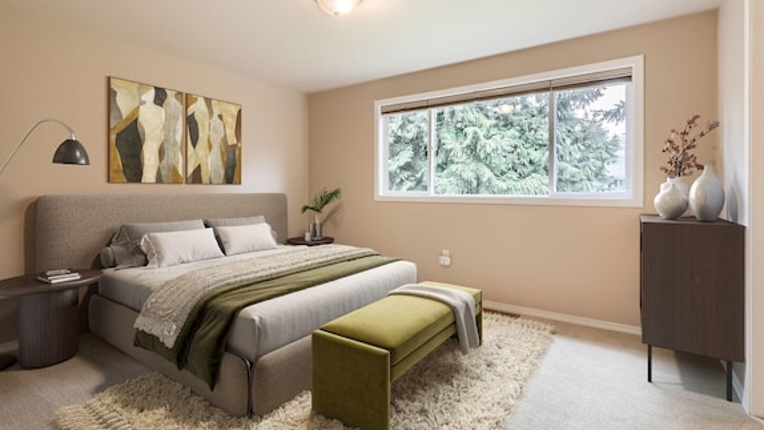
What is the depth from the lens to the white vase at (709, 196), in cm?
224.4
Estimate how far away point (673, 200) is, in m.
2.44
